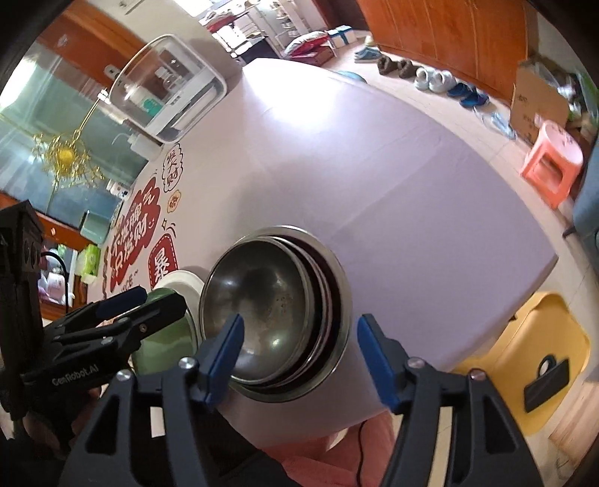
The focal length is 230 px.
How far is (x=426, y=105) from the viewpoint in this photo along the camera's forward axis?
1.003m

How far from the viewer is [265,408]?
0.202 metres

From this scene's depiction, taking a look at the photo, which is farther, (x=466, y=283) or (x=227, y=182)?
(x=227, y=182)

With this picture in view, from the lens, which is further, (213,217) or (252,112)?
(252,112)

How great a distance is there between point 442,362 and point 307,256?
5.58 inches

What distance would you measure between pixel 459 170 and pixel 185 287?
368 mm

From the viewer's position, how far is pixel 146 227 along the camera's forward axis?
1.480 feet

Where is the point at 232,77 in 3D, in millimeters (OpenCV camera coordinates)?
(-220, -585, 545)

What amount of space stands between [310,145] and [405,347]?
263mm

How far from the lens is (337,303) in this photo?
0.149 metres

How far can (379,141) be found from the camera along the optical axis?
23.4cm

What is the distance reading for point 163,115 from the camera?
0.431 meters

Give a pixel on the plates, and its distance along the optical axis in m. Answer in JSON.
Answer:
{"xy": [187, 283], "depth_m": 0.287}

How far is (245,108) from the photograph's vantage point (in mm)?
405

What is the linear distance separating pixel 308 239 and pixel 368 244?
2.59 inches

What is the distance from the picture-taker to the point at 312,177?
26.1cm

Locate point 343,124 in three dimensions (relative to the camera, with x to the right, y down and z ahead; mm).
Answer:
(58, -181, 267)

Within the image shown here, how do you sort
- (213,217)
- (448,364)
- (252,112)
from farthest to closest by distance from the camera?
(252,112) > (213,217) > (448,364)
